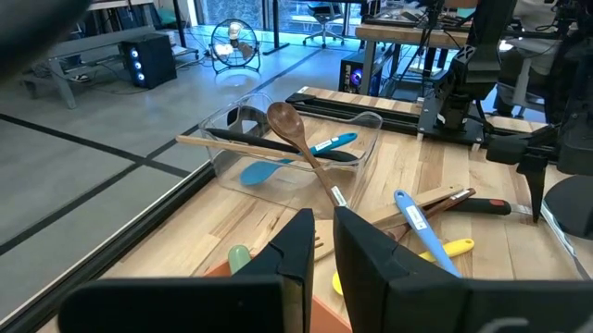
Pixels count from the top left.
Question: Which of the spot at pixel (242, 146) and the spot at pixel (435, 289) is the camera farther from? Answer in JSON.
Answer: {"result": "spot at pixel (242, 146)"}

Question: What's the distance to the spot at pixel (383, 246) from the camera position, in millimetres? Answer in JSON.
Answer: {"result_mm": 73}

Question: The spot at pixel (482, 268) is how far from the camera, in millimetres? Answer in JSON.
Answer: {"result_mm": 360}

Question: If I drew a straight line from the spot at pixel (482, 268) to the spot at pixel (383, 246), how long would it be, in millimetres? Answer in JSON.
Answer: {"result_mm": 365}

Question: Check whether the spot at pixel (332, 193) lies at a greater depth than the spot at pixel (110, 24). Answer in JSON.
Answer: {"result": false}

Question: Would you say the spot at pixel (220, 236) lies more than 180 millimeters from where the camera is? Answer in JSON.
Answer: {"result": true}

Question: Report the point-to-point distance between the spot at pixel (435, 289) and the spot at pixel (332, 193). [millimetres] Answer in JSON.
Answer: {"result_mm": 390}

Question: Let me check the distance from the spot at pixel (220, 236) to the spot at pixel (242, 146). [millimetres] Answer in JSON.
Answer: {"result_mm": 127}

